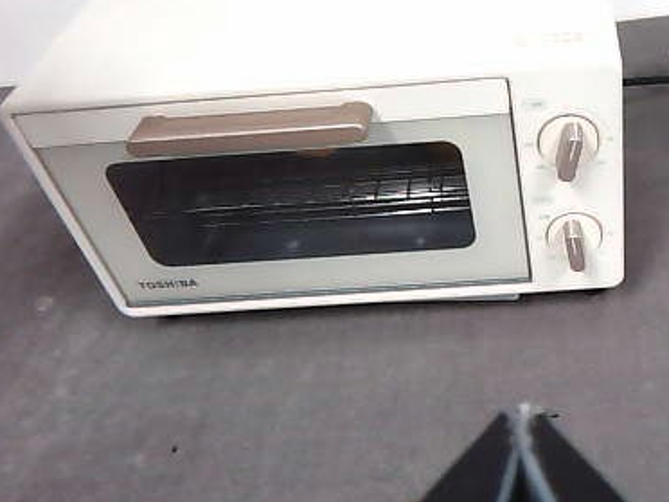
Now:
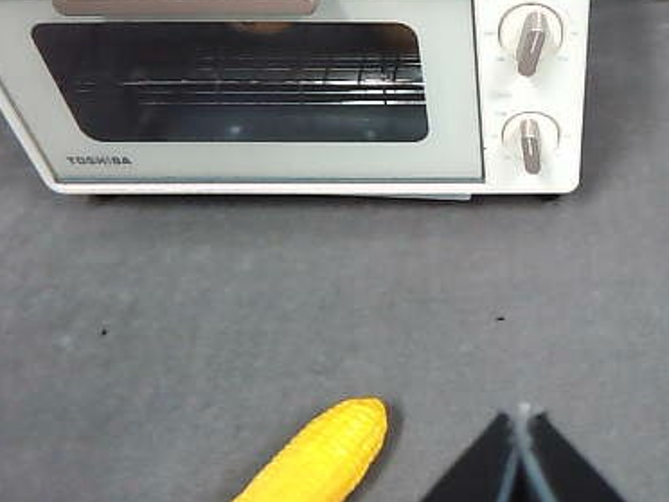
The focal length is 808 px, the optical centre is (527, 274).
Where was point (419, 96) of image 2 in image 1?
[465, 203]
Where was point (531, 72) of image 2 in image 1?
[571, 177]
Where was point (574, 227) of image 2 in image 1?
[622, 320]
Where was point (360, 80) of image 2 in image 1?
[409, 192]
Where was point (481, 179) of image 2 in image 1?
[528, 278]
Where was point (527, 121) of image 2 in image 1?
[570, 222]
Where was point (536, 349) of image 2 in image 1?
[592, 446]
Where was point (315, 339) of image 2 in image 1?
[375, 445]
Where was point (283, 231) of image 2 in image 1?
[340, 339]
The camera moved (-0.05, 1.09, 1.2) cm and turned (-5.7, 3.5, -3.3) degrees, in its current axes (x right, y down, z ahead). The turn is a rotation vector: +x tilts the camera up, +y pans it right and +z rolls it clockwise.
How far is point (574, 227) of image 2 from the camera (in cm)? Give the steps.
In image 1: (622, 320)
Lens distortion: small
Without the rotation = (622, 320) rotated by (5.7, -3.5, 3.3) degrees = (572, 243)
Shift in y = 243 - 227 = 16 px
Pixels from centre = 243 - 274 = -31 px
Depth = (focal length * move down - pixels from centre * move ahead) / shift = (808 * 1.09 - (-31) * 1.2) / 16 = (880.72 - (-37.2)) / 16 = 917.92 / 16 = 57.4 cm
